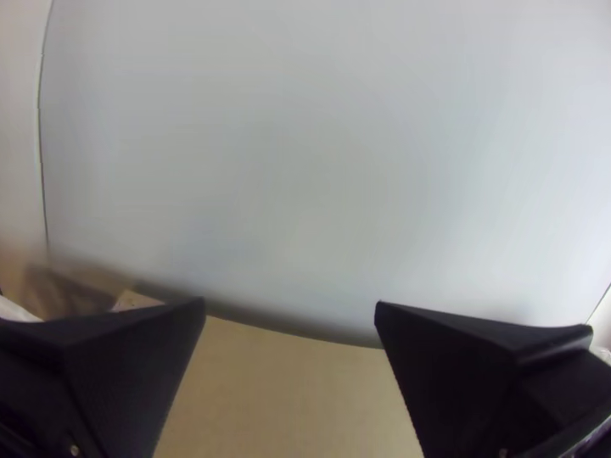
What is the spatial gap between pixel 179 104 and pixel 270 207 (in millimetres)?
245

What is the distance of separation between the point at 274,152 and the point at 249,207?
0.11m

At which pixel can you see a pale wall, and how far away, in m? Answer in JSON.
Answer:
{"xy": [326, 170], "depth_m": 0.489}

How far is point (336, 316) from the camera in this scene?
2.100 ft

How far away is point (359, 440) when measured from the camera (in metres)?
0.35

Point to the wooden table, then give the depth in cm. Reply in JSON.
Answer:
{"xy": [283, 390], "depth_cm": 41.1}

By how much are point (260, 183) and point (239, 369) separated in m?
0.32

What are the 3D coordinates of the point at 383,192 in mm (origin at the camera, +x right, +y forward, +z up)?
(138, 506, 64)

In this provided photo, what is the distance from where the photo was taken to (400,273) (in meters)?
0.59

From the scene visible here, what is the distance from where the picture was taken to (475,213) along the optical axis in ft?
1.71

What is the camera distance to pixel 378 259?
570 millimetres

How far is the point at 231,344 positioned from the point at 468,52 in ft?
2.14

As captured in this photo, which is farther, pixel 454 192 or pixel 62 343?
pixel 454 192

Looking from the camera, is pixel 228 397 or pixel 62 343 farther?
pixel 228 397

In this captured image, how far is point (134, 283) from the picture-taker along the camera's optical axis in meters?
0.61

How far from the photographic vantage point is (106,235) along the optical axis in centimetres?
55.0

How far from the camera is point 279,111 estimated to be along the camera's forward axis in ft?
1.45

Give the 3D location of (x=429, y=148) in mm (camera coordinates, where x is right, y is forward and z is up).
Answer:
(217, 465, 141)

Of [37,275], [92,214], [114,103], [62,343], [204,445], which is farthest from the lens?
[37,275]
